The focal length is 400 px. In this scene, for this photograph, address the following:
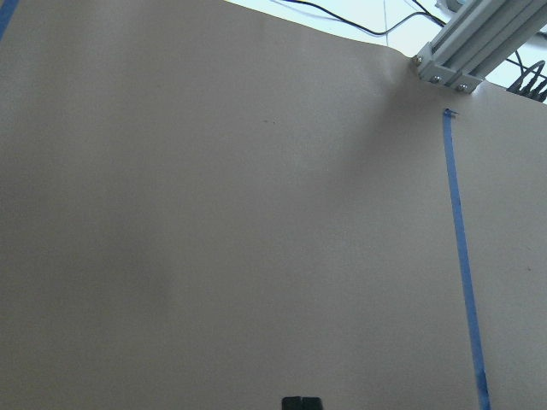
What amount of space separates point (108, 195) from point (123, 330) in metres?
0.092

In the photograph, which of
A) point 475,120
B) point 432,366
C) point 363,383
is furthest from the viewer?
point 475,120

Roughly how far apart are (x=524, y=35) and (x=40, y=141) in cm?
41.0

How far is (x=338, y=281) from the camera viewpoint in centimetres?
30.2

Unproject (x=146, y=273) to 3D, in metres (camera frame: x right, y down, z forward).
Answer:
(-0.084, 0.044, 0.263)

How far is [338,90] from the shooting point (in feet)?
1.243

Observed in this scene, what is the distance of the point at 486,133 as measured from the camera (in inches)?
16.55

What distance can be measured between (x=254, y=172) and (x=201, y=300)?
10.8 cm

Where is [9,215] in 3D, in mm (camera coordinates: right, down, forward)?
(-167, 5, 251)

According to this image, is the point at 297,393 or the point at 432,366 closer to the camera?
the point at 297,393

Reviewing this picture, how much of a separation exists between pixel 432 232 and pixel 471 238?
4.1cm

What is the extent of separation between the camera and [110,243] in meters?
0.263

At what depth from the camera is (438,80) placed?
0.409 m

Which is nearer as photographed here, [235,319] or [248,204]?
[235,319]

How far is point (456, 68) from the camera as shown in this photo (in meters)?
0.397

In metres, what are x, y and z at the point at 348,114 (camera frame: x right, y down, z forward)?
(0.069, -0.087, 0.371)

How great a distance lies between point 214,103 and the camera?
330mm

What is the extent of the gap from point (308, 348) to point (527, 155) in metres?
0.331

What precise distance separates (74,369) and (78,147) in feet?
0.484

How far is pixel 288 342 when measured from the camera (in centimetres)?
27.3

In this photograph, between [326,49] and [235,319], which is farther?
[326,49]

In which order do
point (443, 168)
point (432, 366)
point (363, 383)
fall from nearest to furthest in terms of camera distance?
point (363, 383) < point (432, 366) < point (443, 168)

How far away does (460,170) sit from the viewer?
1.272ft
